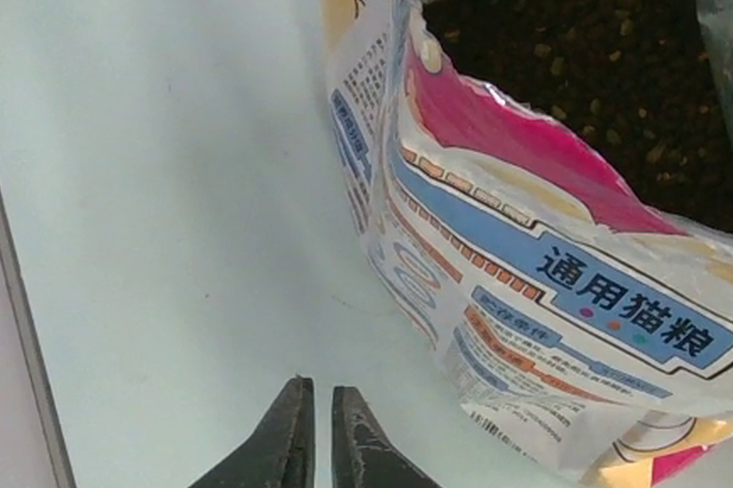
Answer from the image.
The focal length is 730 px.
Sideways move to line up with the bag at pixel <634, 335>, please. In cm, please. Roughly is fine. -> 9 cm right
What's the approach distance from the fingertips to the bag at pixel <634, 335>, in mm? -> about 44 mm
